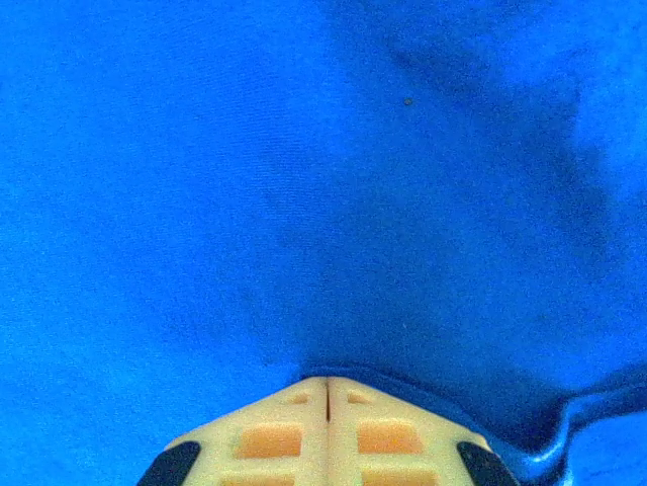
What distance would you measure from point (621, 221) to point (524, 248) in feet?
0.069

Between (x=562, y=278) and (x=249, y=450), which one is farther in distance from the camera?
(x=562, y=278)

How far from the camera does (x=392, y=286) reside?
0.093m

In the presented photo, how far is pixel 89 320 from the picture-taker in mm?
99

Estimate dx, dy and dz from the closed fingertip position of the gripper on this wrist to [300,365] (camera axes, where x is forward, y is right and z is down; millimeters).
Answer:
(6, -6, -6)

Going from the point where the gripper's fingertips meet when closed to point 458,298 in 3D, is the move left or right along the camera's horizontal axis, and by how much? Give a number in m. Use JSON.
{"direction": "right", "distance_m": 0.031}

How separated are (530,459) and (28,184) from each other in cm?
13.9

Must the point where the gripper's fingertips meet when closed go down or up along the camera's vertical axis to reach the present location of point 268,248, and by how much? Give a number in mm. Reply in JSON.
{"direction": "up", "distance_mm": 35}

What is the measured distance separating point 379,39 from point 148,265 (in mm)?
72

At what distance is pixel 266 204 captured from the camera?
0.090 meters

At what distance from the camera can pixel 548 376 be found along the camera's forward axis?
96mm

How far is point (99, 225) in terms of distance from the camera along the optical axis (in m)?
0.093

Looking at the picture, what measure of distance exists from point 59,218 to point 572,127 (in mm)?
117

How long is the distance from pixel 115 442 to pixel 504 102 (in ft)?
0.424

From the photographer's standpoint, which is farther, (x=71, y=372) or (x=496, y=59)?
(x=71, y=372)

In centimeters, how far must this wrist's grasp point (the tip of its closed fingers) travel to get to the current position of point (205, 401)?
3.4

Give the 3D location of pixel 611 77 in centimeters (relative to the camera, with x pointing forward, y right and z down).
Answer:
(7.9, 5.7, -3.4)

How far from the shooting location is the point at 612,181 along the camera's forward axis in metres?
0.084

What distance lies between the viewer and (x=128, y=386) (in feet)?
0.342

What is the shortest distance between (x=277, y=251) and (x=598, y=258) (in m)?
0.073

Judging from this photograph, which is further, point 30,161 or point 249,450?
point 30,161

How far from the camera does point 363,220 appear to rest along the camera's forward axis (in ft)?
0.290

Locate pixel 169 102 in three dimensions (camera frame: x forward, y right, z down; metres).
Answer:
(0.085, -0.033, -0.031)

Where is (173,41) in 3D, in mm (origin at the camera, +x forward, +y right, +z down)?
(81, -31, -43)

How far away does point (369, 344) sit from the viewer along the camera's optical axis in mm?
97
